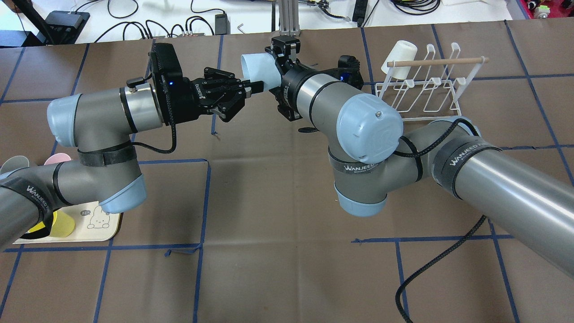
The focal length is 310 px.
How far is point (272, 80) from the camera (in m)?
0.590
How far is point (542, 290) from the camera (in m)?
0.717
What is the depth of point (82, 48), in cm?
110.1
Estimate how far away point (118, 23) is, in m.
1.243
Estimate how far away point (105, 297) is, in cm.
75.9
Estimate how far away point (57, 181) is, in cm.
49.0
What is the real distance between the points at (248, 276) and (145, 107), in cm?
46.9
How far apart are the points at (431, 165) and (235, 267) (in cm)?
53.6
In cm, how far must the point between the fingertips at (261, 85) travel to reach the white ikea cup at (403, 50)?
44.8
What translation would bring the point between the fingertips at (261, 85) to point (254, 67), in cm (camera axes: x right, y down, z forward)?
-1.0, -2.7, -1.7
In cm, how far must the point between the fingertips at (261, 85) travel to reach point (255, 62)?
4.2
